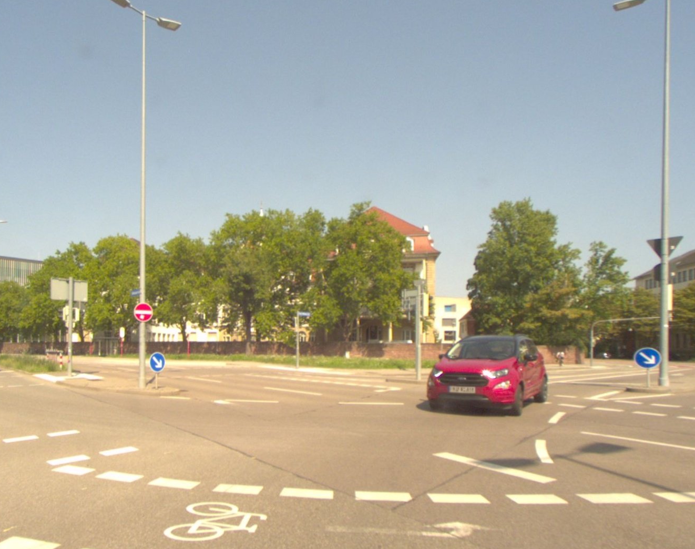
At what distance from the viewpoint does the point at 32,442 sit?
6.97 m

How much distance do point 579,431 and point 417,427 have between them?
284 centimetres

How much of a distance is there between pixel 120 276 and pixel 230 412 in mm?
55665

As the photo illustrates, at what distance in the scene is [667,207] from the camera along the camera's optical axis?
56.6 ft

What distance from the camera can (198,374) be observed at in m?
22.6

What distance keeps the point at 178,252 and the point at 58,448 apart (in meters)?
56.5

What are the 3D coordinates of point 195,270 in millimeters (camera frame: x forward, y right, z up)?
(63003, -20986, 803)

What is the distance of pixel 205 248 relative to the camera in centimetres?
6087

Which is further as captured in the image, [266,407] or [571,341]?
[571,341]

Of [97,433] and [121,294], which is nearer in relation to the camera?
[97,433]

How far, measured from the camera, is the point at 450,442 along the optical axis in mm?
8188

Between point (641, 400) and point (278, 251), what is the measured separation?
146 feet

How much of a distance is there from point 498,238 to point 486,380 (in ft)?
235

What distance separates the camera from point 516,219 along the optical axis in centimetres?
7320

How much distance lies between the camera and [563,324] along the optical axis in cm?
6537

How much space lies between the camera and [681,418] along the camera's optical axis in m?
11.3

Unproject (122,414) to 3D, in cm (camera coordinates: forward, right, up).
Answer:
(998, -524, -318)

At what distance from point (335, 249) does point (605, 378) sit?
35.1 meters

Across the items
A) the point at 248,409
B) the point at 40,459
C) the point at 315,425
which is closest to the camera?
the point at 40,459

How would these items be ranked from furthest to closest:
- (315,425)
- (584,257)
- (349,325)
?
(584,257), (349,325), (315,425)

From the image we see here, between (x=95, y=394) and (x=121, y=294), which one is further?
(x=121, y=294)

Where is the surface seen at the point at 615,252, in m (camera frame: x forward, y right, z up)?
(67.47, 31.26, 2.08)

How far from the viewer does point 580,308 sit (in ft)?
225
